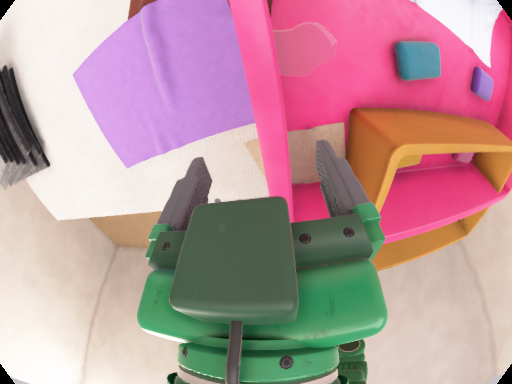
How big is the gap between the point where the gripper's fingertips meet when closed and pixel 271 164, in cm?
5.1

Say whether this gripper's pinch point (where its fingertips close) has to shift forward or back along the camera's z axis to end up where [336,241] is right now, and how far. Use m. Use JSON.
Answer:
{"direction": "back", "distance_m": 0.092}

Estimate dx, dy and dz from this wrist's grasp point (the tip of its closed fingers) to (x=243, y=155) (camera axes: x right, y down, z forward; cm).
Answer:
(-3.5, -6.4, 29.5)

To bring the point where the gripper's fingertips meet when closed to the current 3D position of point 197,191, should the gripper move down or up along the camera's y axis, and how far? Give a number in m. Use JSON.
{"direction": "down", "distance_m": 0.026}

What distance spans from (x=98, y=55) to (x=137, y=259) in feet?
9.077

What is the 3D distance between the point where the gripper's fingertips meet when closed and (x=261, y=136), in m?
0.039

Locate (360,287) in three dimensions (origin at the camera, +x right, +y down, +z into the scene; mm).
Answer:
(34, 31, 48)

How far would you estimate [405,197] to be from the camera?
0.377 metres

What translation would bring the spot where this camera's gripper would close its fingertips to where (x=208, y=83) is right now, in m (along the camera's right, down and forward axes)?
(-0.101, -0.196, 0.172)

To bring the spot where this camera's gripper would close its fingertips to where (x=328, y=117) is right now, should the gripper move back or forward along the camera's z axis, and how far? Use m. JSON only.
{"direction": "forward", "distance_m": 0.201}

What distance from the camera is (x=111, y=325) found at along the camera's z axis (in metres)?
1.455

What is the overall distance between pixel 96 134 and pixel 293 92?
0.547m

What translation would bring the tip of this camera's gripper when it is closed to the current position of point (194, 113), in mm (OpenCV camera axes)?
(-141, -148, 216)

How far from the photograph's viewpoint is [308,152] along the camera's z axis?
16.52 inches

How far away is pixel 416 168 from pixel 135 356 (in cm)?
281.8

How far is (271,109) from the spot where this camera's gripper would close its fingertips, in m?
0.052

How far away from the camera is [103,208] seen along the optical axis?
0.612 metres

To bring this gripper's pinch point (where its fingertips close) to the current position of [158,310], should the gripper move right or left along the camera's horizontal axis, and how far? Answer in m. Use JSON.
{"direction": "left", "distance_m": 0.040}

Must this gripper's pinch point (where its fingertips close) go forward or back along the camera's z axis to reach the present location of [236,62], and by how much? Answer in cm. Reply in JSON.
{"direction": "forward", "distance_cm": 14.3}

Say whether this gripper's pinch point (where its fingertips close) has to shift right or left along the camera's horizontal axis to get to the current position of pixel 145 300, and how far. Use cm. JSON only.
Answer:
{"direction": "left", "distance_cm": 4.7}
